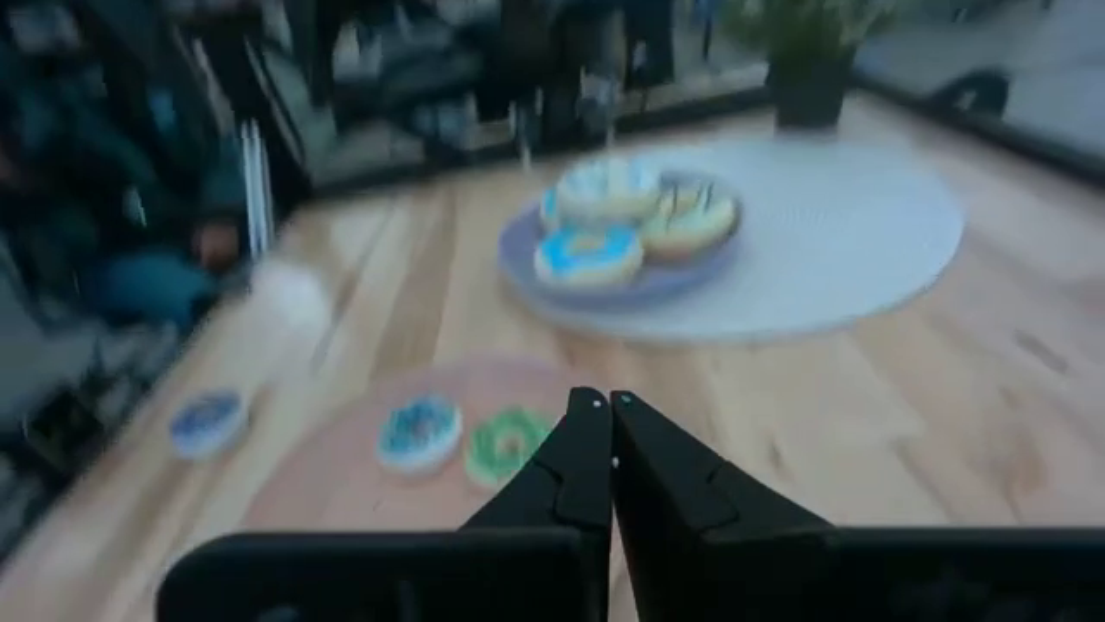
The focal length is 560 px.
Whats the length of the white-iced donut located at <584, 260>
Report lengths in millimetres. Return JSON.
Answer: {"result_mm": 78}
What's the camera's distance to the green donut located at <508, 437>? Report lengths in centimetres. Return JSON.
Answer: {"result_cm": 28.7}
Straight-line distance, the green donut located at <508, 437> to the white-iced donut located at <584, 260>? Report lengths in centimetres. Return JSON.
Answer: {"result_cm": 15.6}
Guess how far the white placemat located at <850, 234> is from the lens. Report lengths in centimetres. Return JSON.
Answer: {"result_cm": 42.1}
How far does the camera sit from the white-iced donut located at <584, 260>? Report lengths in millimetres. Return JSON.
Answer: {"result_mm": 397}
